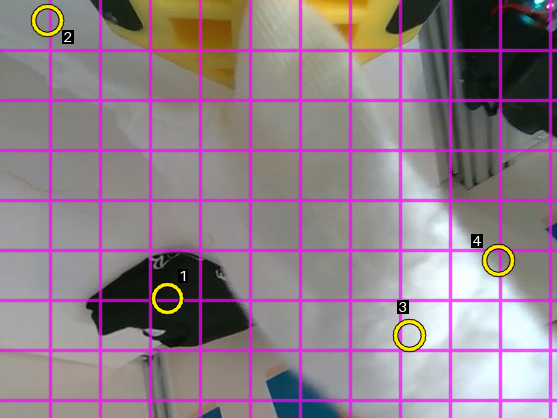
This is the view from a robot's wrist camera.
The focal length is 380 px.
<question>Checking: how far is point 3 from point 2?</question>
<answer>Roughly 12.4 inches.</answer>
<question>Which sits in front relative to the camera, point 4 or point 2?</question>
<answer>Point 2.</answer>
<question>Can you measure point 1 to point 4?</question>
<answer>Roughly 20.1 inches.</answer>
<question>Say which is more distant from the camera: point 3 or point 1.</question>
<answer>Point 1.</answer>
